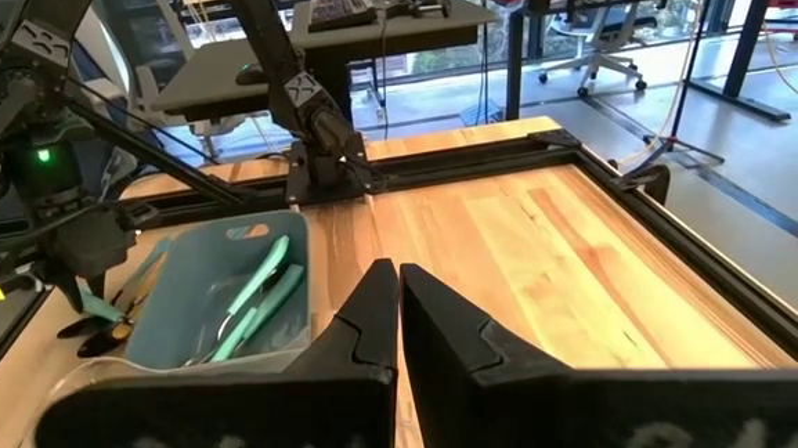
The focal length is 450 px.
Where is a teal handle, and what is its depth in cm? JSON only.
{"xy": [267, 268], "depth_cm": 47.7}
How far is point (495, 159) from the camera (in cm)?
68.9
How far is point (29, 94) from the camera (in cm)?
36.7
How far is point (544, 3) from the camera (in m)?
2.095
